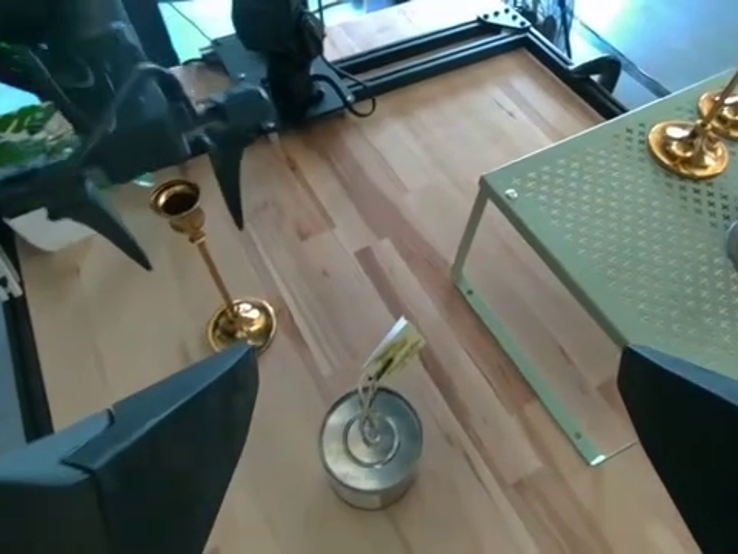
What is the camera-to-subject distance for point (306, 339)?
49.5 centimetres

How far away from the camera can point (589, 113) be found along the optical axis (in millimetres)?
670

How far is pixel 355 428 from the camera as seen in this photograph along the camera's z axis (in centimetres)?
36.2

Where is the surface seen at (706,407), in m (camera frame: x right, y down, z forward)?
(0.055, 0.021, 0.077)

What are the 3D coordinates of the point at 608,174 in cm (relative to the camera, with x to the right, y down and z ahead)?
(20.0, -8.5, 40.3)

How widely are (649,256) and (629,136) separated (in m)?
0.13

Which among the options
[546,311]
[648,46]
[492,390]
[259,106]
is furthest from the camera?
[648,46]

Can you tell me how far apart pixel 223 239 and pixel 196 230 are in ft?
0.68

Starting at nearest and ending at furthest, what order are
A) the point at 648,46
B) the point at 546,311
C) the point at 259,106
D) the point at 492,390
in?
the point at 259,106
the point at 492,390
the point at 546,311
the point at 648,46

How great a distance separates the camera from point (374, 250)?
551 mm

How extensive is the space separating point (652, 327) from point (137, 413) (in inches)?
13.38

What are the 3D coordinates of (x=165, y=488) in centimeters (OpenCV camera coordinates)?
(-2.9, 3.0, 7.3)

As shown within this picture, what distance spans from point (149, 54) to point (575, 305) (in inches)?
38.46

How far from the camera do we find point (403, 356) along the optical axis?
1.265ft

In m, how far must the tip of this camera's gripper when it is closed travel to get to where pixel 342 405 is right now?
0.28

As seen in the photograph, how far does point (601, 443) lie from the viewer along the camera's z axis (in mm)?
434

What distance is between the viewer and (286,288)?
0.53m

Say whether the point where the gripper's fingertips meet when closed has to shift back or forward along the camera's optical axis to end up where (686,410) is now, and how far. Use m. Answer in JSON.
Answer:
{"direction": "back", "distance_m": 0.026}

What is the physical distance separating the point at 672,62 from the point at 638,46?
169 mm

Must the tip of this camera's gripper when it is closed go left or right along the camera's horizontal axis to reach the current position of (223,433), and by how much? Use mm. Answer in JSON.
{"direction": "left", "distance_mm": 44}

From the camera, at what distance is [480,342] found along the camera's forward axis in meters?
0.49

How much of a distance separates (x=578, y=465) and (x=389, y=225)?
0.31 m

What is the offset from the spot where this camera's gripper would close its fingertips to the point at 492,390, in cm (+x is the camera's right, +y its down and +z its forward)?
(9.9, 8.8, 35.5)

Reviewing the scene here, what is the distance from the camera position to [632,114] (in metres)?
0.44

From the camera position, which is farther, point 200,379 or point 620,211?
point 620,211

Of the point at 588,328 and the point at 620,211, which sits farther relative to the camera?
the point at 588,328

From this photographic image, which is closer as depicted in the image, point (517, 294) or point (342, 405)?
point (342, 405)
